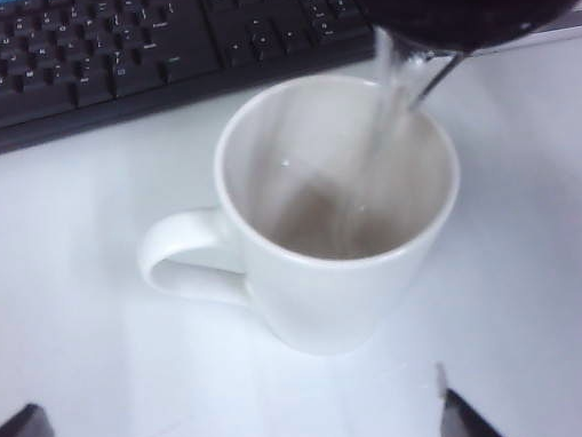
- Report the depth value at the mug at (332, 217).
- The depth is 27.3 centimetres.
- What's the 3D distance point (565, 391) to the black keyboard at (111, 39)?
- Around 34.6 centimetres, point to point.
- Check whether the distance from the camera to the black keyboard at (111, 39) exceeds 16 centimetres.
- yes
